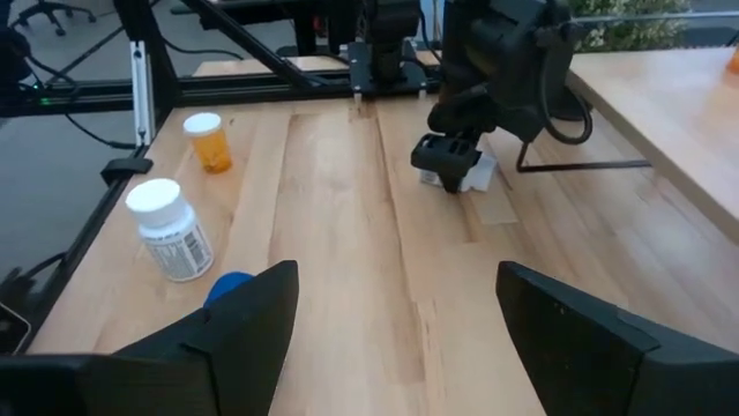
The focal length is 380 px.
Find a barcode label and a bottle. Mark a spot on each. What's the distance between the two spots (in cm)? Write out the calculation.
Barcode label: at (193, 244), depth ~ 34.3 cm
Bottle: at (170, 231), depth ~ 32.0 cm
Difference across the image ~ 1.6 cm
Depth difference = 34.3 - 32.0 = 2.3 cm
Total distance = sqrt(difference across the image**2 + depth difference**2) = sqrt(1.6**2 + 2.3**2) = 2.8 cm
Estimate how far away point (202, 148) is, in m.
0.456
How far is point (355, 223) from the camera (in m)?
0.417
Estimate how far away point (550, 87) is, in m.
0.286
